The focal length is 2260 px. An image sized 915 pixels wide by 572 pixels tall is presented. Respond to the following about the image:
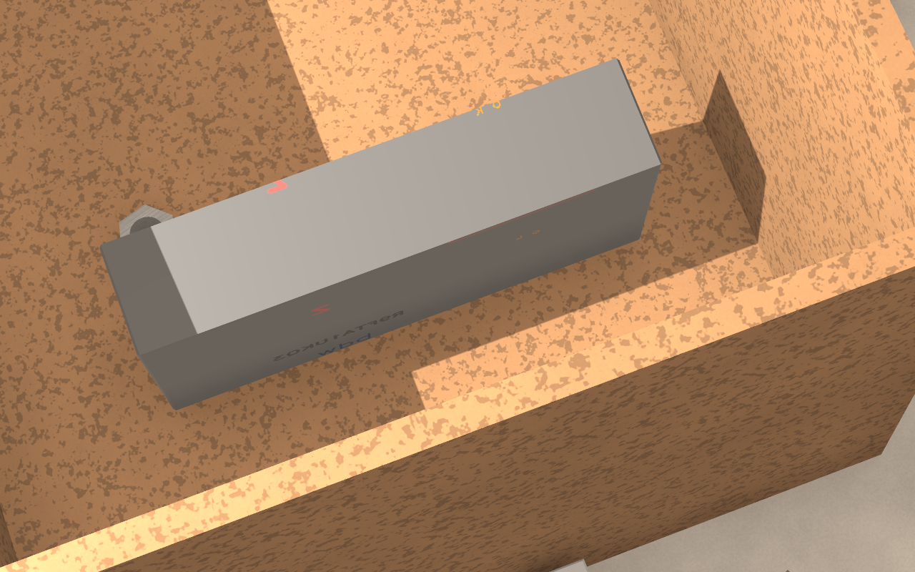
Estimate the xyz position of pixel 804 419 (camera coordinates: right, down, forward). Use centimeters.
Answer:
(10.5, 4.0, 68.4)

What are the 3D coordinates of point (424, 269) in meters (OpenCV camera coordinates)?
(-0.011, -0.005, 0.732)

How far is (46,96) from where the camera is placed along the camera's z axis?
2.725ft

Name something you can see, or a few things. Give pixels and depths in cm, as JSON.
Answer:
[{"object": "box", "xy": [386, 235], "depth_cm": 71.0}]

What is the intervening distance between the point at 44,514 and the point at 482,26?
238mm

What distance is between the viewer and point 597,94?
0.721 metres

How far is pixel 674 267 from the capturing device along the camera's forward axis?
0.800 m

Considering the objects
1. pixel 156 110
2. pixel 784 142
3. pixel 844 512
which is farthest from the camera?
pixel 156 110

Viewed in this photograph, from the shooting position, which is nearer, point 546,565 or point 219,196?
point 546,565

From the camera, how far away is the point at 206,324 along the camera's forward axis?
0.703m

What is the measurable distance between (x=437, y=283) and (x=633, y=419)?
162mm

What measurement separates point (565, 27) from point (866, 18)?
0.251 metres

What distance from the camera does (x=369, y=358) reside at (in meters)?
0.793

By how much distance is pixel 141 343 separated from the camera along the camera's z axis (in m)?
0.702

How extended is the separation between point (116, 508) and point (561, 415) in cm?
25.3

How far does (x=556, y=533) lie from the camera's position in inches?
27.65

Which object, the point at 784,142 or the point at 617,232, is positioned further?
the point at 617,232

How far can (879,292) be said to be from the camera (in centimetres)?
57.9
